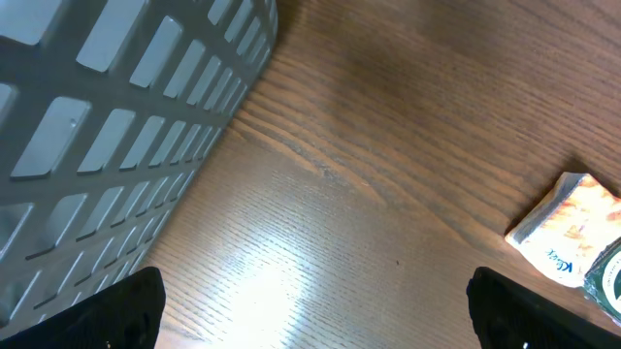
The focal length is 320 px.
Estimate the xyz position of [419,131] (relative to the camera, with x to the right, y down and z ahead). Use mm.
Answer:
(91, -37, 267)

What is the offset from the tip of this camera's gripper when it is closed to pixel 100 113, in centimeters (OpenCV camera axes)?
(-7.6, -5.6, 1.8)

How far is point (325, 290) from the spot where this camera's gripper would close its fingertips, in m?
0.194

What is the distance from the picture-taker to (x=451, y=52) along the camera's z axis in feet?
0.864

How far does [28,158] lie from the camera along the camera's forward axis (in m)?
0.095

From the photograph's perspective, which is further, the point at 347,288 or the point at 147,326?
the point at 347,288

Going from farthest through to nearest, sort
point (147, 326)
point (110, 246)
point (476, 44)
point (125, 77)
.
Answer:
point (476, 44), point (110, 246), point (125, 77), point (147, 326)

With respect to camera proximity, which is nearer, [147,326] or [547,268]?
[147,326]

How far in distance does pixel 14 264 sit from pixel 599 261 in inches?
13.84

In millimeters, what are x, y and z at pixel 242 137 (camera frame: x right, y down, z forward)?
(-63, -34, 279)

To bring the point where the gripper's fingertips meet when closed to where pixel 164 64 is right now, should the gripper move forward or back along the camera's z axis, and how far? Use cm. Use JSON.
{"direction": "forward", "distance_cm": 3.7}

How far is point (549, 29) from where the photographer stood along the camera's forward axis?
257 millimetres

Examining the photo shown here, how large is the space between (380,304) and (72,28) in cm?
27.3

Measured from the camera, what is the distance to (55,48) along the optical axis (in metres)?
0.082

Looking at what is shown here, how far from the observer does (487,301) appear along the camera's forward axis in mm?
82

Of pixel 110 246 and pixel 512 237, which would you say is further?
pixel 512 237

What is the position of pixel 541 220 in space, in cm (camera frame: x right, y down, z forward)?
(17.5, 3.4, 23.8)

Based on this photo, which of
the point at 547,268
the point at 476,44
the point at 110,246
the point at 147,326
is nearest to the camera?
the point at 147,326

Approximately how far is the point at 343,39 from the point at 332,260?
0.629 ft

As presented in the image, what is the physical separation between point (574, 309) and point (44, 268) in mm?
366

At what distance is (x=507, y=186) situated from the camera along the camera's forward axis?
0.262 meters

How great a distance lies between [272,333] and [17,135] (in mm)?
251

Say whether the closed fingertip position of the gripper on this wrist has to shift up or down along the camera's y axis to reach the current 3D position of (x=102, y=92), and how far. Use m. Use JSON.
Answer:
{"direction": "up", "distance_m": 0.062}

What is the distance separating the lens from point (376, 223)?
0.891 ft

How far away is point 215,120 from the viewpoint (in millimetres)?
239

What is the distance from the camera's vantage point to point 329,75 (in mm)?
272

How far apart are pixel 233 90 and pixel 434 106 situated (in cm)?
16.5
